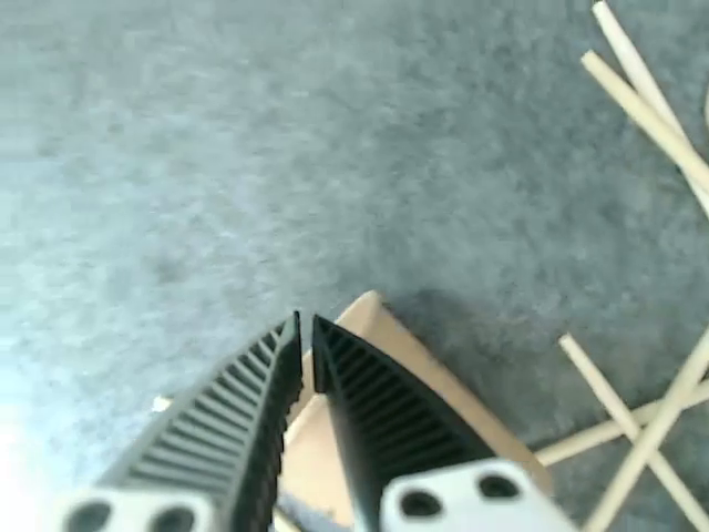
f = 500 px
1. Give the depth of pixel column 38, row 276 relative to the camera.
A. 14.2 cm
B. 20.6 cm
B
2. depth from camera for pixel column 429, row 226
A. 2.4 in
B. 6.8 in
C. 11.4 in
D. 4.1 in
B
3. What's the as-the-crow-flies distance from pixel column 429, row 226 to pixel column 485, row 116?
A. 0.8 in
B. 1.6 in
B
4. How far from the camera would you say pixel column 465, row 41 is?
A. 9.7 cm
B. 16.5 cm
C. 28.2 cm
B
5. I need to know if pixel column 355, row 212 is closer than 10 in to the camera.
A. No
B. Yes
B
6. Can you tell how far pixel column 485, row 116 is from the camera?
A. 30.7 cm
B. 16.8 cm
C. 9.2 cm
B
